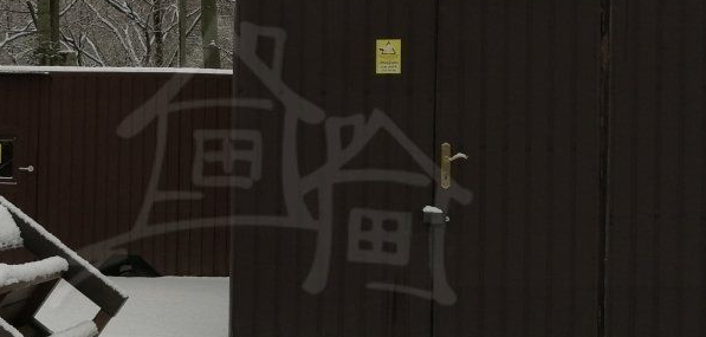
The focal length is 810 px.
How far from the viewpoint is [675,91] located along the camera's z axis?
4785 mm

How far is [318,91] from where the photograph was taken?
485cm

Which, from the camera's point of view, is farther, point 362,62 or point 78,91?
point 78,91

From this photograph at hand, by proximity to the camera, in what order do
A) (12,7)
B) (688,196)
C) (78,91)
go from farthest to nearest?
1. (12,7)
2. (78,91)
3. (688,196)

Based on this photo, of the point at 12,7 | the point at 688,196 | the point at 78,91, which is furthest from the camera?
the point at 12,7

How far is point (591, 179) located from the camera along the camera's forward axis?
4.79 m

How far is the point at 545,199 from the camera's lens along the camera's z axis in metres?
4.79

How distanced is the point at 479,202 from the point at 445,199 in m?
0.20

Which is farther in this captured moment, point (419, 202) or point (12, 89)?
point (12, 89)

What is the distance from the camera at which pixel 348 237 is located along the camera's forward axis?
4.82m

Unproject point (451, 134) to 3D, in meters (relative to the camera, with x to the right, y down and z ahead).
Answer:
(0.57, -0.20, 4.81)

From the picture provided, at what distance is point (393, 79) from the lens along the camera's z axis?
4.84 meters

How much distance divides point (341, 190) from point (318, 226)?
251mm

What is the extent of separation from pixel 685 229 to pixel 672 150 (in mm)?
451

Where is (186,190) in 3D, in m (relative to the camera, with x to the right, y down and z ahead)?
(-1.71, 0.23, 8.10)

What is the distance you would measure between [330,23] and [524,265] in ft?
5.98

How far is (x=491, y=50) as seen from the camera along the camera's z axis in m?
4.82

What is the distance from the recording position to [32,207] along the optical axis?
8055mm

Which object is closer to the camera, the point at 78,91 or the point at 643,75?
the point at 643,75

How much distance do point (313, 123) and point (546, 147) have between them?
1359 millimetres

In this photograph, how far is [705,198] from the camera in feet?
15.6

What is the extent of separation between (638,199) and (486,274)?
37.4 inches

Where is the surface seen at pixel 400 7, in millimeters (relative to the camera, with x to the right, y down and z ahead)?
(274, -958, 4843)
